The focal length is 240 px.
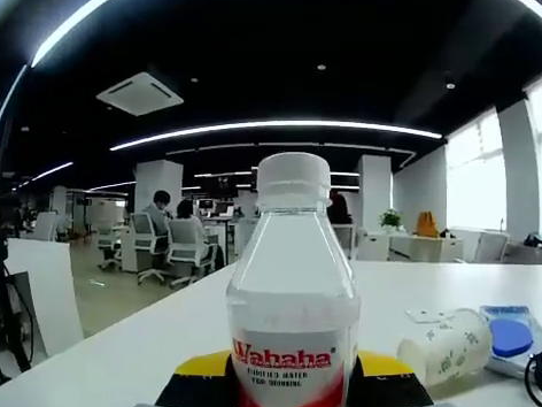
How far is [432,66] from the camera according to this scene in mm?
2569

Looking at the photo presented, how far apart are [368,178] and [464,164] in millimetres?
2263

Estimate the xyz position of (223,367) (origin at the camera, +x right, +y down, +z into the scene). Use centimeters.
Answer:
(-2.2, 6.6, 8.4)

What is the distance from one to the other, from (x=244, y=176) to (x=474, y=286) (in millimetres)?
5285

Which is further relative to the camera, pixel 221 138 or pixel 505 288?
pixel 221 138

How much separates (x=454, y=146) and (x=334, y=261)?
518.0 centimetres

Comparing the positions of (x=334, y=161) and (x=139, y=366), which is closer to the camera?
(x=139, y=366)

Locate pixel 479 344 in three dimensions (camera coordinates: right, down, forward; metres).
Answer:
(0.193, 0.123, 0.135)

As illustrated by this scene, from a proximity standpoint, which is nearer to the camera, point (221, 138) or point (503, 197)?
point (503, 197)

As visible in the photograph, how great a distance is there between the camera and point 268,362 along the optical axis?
0.236 feet

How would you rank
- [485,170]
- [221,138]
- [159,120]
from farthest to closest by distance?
1. [221,138]
2. [159,120]
3. [485,170]

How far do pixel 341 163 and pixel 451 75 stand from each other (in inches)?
130.49

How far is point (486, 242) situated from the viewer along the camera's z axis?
1940mm

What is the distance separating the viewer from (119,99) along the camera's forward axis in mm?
3189

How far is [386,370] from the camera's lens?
7.2 centimetres

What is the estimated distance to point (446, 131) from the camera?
12.964 feet

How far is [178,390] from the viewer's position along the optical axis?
6.6cm

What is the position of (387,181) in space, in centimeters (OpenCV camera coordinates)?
(264.8, -58.4, 517.3)

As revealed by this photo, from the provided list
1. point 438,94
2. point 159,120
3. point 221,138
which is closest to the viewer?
point 438,94

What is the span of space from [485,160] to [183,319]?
4.370 meters

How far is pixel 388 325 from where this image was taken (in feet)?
1.002

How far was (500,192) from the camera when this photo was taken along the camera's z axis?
7.747ft

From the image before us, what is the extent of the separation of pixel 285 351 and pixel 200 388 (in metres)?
0.037
